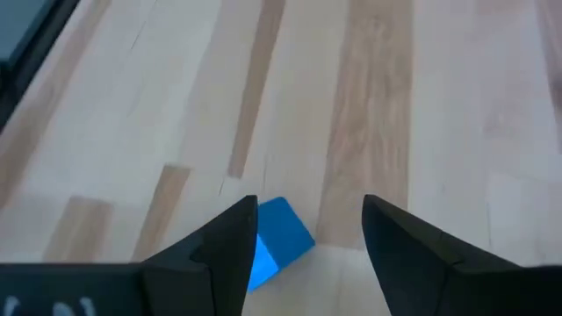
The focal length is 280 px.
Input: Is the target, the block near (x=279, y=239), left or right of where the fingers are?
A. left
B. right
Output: A. left
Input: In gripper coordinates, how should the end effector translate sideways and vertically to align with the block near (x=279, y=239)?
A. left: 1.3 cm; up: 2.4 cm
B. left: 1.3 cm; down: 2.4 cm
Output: B. left: 1.3 cm; down: 2.4 cm
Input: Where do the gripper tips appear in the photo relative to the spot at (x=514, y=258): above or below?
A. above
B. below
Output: A. above
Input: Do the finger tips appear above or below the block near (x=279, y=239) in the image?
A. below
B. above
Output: B. above
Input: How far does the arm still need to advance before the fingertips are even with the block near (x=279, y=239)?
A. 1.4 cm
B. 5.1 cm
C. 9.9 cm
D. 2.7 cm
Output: A. 1.4 cm
